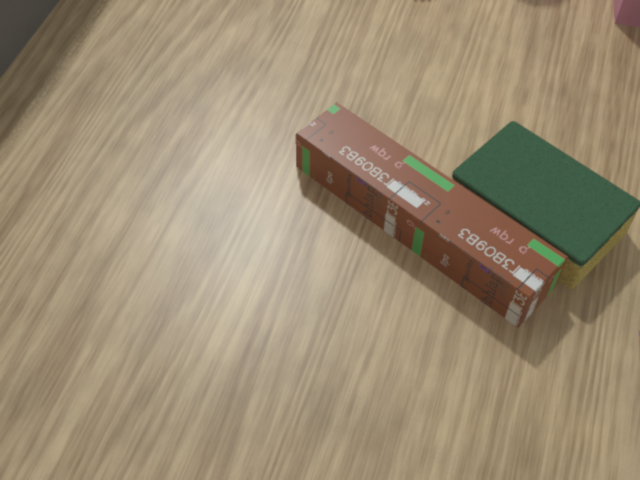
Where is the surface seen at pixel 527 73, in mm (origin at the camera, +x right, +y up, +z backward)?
(167, 134, -704)

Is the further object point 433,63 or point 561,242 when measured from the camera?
point 433,63

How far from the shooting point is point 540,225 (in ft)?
1.874

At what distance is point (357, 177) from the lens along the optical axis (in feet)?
1.937

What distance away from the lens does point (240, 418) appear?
0.526 meters

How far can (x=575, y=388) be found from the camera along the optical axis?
540 millimetres

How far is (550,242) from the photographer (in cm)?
56.5

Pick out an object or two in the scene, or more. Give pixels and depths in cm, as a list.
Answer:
- box (430, 213): 57.2 cm

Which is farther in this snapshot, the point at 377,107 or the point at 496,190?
the point at 377,107

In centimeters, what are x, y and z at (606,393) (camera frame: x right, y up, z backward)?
(17.7, -9.5, -53.8)

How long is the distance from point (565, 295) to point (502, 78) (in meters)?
0.206

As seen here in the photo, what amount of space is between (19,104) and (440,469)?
16.60 inches

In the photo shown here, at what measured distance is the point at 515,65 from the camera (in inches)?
27.91

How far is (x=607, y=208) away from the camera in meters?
0.580

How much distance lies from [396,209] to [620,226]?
0.147 meters

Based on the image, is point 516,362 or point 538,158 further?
point 538,158

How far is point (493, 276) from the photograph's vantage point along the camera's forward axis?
0.548 m

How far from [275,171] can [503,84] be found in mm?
201
